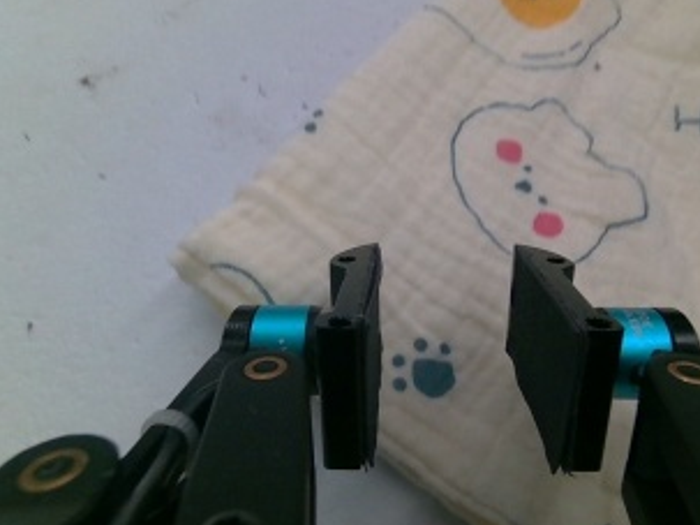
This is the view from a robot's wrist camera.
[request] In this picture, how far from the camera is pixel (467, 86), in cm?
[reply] Approximately 16 cm.
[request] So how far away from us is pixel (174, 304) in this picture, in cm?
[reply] It's roughly 13 cm from the lens.
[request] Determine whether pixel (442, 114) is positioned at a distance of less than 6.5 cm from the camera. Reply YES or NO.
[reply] NO
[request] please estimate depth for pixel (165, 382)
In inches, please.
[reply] Depth: 5 in.
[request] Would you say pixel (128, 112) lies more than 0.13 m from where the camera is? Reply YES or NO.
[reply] YES
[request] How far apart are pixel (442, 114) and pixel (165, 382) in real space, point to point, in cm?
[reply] Around 11 cm, point to point.
